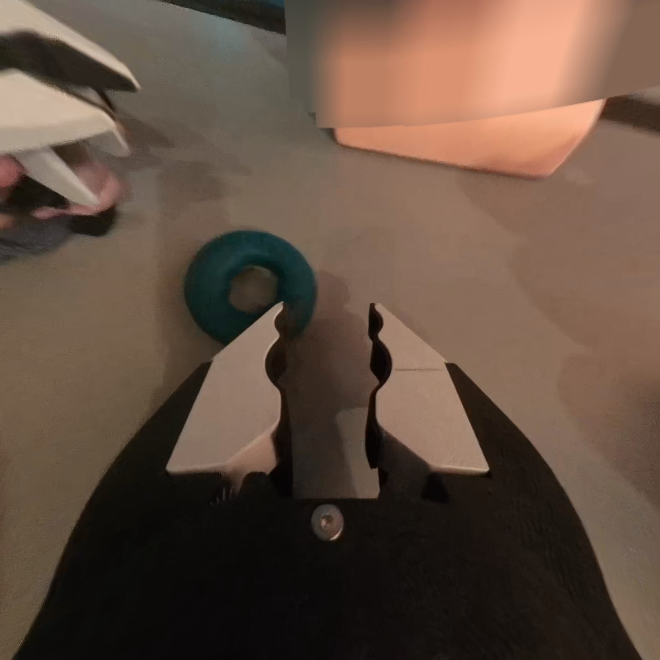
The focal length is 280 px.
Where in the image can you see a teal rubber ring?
(221,303)

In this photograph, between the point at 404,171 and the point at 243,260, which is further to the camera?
the point at 404,171

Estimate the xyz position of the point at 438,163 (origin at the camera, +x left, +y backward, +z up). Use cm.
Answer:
(-8.7, -22.3, 13.4)

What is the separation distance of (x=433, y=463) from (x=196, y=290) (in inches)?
6.01

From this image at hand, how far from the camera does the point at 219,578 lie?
44 millimetres

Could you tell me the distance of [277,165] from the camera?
0.758ft

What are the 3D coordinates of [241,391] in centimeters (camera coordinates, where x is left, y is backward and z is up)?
(2.6, -8.2, -1.8)

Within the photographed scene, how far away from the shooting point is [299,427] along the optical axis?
15.6 cm

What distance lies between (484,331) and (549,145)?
139 mm

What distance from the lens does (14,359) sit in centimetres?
18.0

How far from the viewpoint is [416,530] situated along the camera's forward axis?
4.9 centimetres

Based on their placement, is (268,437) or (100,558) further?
(268,437)

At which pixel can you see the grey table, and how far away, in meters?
(428, 250), 0.194 meters

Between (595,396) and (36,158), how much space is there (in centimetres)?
29.7

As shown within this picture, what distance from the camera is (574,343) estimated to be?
0.542ft

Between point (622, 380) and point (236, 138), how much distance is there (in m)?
0.329

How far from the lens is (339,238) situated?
0.662 ft

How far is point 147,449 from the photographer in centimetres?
6.7
